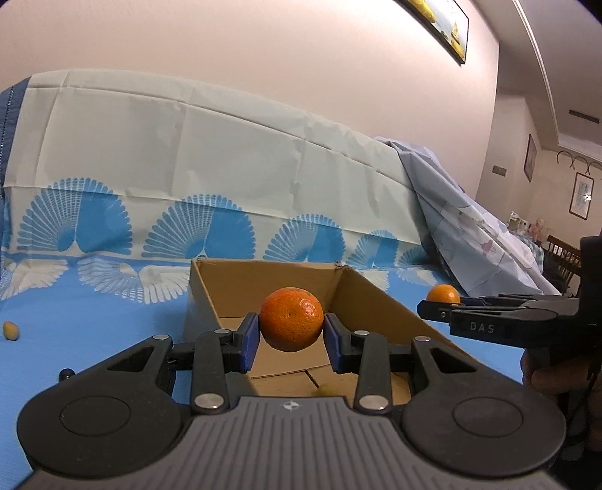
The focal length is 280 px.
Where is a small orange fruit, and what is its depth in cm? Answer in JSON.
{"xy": [291, 315], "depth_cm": 13.9}
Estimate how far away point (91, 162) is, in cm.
44.1
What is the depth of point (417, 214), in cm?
105.6
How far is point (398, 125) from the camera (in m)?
1.088
